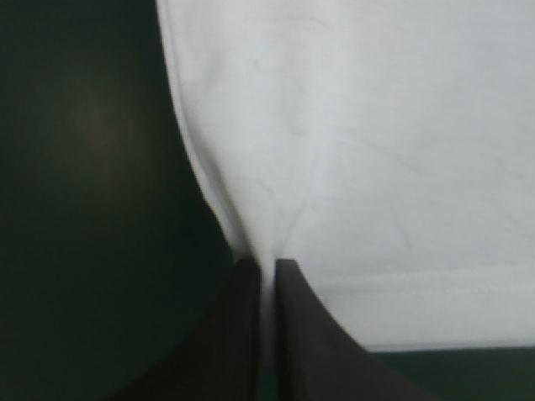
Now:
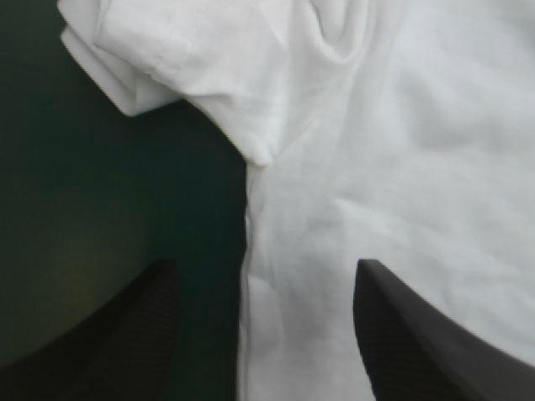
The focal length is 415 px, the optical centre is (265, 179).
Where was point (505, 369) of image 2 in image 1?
on the gripper
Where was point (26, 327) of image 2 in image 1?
out of view
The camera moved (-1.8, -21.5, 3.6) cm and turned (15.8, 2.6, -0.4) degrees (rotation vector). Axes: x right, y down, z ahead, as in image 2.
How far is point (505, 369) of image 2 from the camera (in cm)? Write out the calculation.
Match in image 1: it moves with the camera, so can't triangulate
Estimated depth ~ 6.7 cm
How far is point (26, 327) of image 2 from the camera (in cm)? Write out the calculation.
Match in image 1: out of view, so can't triangulate
Estimated depth ~ 14.5 cm
